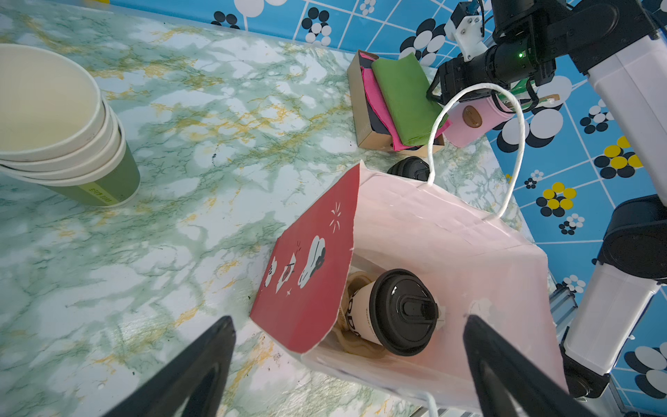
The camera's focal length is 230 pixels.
Straight-line distance from the fingertips of the gripper to the brown box at x=371, y=139: at most 7 inches? Return JSON. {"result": false}
versus the brown box at x=371, y=139, is the bag at x=383, y=222 farther or closer in camera depth? Return JSON. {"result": "closer"}
Based on the image, should the gripper go right or left to line up with the bag at x=383, y=222? Return JSON. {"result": "right"}
